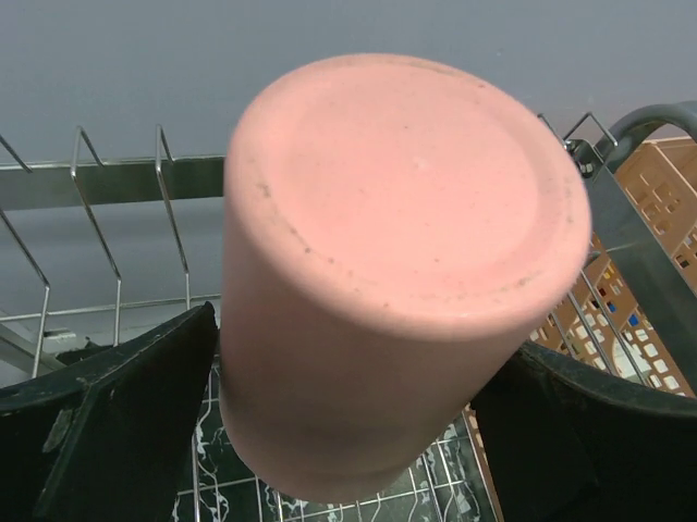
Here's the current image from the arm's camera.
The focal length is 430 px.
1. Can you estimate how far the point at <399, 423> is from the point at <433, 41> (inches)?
~11.5 inches
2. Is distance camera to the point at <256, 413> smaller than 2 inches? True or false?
false
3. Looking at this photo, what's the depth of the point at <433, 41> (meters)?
~0.301 meters
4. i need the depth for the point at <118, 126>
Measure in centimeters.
~29.9 centimeters
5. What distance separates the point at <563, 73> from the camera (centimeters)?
~35.0 centimeters
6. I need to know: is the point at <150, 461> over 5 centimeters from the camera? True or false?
true
